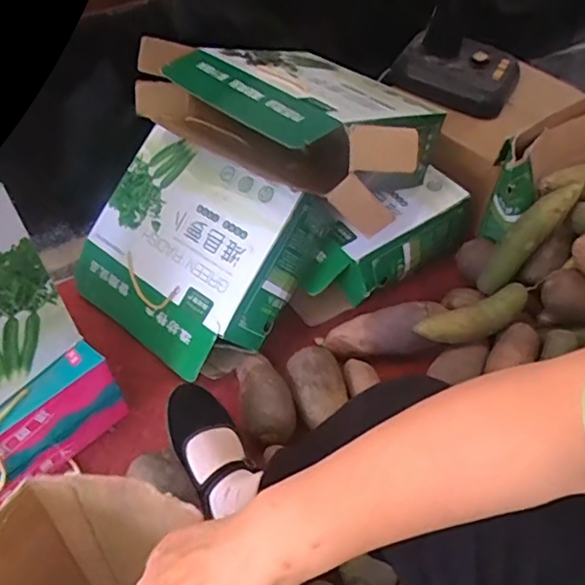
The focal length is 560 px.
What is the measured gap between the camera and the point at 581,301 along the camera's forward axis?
90.0cm

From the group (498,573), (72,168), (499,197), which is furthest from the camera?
(72,168)

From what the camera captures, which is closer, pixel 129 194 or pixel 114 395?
pixel 114 395

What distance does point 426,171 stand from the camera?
41.20 inches

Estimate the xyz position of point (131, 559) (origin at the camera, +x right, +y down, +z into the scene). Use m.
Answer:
(-0.137, 0.228, 0.481)

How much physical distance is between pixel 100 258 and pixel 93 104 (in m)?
0.332

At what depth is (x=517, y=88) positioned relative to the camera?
1182 millimetres

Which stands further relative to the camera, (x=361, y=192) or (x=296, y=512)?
(x=361, y=192)

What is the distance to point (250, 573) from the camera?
0.979 ft

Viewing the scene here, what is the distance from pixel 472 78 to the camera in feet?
3.752

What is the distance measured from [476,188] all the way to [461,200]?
12.1cm

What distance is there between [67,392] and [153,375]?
184 millimetres

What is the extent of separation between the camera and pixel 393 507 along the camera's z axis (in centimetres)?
29.7

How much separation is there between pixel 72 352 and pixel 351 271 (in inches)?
17.79

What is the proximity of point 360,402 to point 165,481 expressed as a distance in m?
0.395

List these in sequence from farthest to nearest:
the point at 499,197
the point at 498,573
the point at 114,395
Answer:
the point at 499,197 > the point at 114,395 > the point at 498,573

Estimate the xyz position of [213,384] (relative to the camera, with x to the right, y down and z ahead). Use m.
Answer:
(-0.128, 0.149, 0.919)

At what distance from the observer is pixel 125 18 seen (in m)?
1.072

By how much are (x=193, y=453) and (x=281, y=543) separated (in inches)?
16.65

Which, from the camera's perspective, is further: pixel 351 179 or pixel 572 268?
pixel 572 268

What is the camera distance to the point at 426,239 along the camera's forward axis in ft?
3.359

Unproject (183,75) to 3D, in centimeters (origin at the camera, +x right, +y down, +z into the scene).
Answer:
(-17.7, -35.2, 91.4)

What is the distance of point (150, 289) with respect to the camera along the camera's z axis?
0.944 metres
